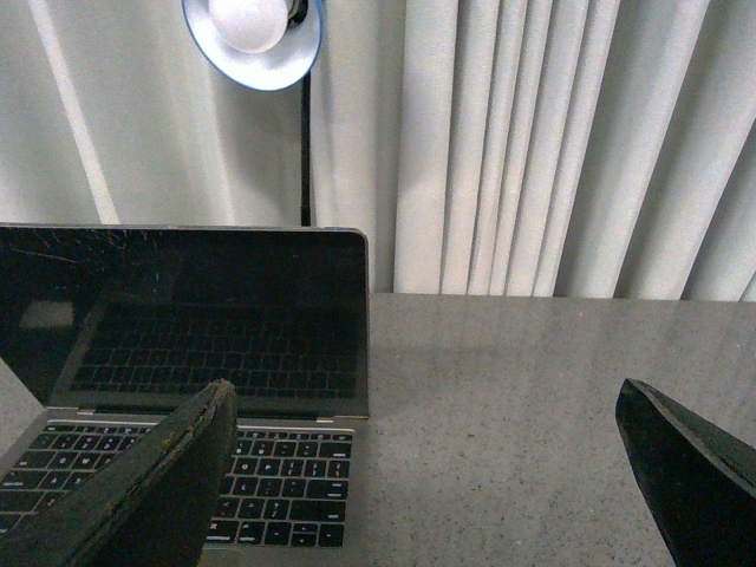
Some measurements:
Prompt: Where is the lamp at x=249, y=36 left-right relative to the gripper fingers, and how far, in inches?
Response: left by 4.3 inches

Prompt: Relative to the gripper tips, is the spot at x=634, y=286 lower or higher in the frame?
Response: higher

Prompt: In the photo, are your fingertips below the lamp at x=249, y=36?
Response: yes

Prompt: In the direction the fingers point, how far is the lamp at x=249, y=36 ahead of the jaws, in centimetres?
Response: 33.2 centimetres

